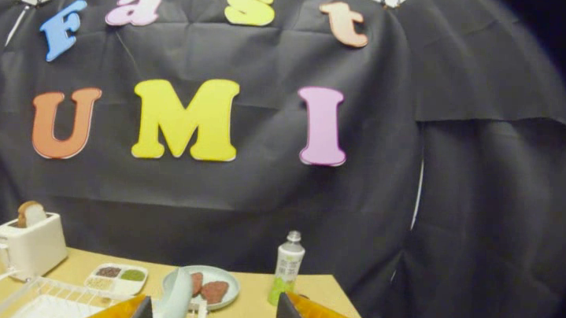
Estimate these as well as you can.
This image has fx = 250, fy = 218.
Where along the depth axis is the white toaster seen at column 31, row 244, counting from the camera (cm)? 35.2 centimetres.
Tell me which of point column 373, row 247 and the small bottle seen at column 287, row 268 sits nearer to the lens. The small bottle seen at column 287, row 268.
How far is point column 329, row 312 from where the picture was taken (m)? 0.106 metres.
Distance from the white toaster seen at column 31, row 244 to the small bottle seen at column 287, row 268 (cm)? 65.1 centimetres.
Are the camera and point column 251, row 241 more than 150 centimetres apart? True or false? False.
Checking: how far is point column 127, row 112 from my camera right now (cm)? 73.0 centimetres.
